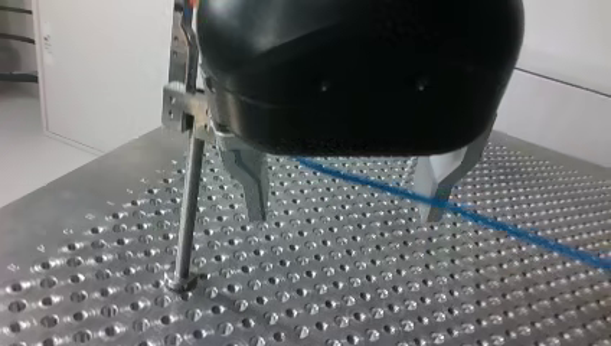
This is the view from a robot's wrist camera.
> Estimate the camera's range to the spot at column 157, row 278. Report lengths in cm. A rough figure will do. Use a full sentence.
In this image, the depth of the spot at column 157, row 278 is roughly 27 centimeters.
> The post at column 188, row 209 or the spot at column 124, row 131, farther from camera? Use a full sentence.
As for the post at column 188, row 209 and the spot at column 124, row 131, the farther away is the spot at column 124, row 131.
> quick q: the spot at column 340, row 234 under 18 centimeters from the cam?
nope
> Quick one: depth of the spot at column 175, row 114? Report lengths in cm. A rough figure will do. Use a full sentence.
Measured from the camera, the spot at column 175, row 114 is 21 centimeters away.
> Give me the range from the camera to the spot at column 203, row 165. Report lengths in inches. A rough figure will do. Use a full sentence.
The spot at column 203, row 165 is at a depth of 16 inches.
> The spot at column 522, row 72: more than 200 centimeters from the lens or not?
nope
